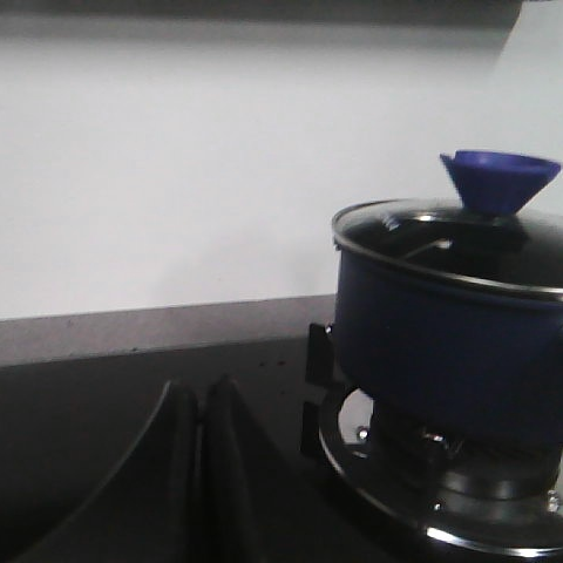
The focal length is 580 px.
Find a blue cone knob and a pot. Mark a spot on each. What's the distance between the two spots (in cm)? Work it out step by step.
Blue cone knob: at (495, 182), depth ~ 29.7 cm
Pot: at (455, 329), depth ~ 27.2 cm
Gap in the image plane ~ 7.8 cm
Depth gap = 29.7 - 27.2 = 2.5 cm
Distance = sqrt(gap in the image plane**2 + depth gap**2) = sqrt(7.8**2 + 2.5**2) = 8.2 cm
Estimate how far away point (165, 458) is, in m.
0.083
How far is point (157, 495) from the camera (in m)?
0.074
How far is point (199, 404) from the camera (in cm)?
11.5
